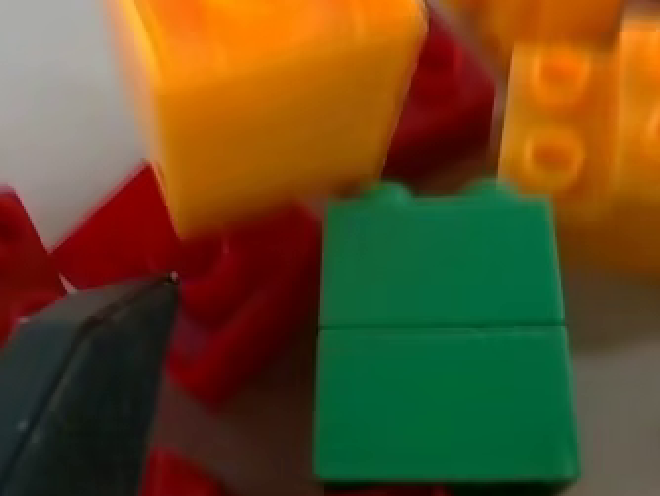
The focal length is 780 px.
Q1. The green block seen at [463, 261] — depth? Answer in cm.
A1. About 10.3 cm.

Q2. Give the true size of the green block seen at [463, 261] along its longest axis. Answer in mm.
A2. About 31 mm.

